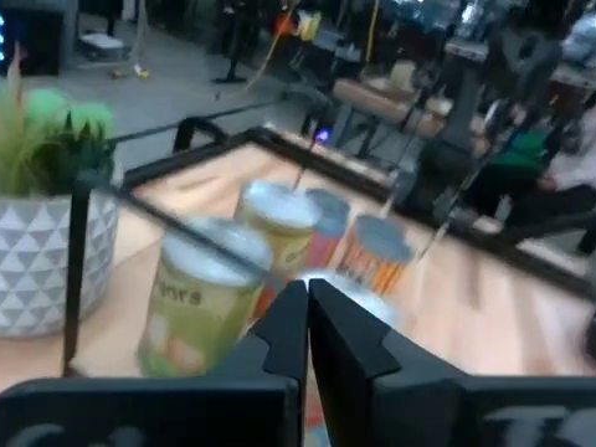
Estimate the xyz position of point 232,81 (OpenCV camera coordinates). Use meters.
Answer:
(-0.667, -1.441, 4.051)

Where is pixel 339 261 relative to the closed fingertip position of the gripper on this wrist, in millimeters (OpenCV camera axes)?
(45, 24, 363)

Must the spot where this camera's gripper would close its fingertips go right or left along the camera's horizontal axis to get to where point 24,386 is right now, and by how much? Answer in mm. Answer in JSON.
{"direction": "left", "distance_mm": 27}

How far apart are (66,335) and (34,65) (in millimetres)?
3350

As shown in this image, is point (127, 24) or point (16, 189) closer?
point (16, 189)

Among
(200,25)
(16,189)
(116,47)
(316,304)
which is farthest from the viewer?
(200,25)

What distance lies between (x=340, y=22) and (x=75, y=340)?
3886mm

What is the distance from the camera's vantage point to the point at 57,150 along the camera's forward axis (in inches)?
10.14

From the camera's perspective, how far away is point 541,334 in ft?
1.912

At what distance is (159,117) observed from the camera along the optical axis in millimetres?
3005

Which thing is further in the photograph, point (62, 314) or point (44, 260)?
point (62, 314)

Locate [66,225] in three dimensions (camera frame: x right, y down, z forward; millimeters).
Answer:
(-158, 1, 263)

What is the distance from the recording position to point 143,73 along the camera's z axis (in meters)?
3.611

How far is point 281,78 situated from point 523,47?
3.654 meters

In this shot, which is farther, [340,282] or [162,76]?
[162,76]

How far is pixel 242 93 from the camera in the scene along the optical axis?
388.4cm

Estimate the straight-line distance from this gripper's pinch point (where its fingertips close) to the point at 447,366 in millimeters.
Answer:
52

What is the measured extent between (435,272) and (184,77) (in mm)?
3776

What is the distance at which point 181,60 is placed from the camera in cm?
417.0

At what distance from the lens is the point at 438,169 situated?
74.4 cm

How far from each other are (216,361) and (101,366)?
77 mm

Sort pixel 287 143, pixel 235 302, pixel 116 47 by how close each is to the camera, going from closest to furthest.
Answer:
1. pixel 235 302
2. pixel 287 143
3. pixel 116 47

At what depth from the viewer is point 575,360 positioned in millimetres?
552

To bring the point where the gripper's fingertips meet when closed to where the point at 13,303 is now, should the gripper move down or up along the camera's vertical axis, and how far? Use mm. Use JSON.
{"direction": "down", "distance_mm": 38}

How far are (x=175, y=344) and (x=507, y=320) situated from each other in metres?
0.506

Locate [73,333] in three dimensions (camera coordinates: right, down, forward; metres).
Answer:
(-0.136, 0.067, 0.233)

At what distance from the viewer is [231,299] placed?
0.222 meters
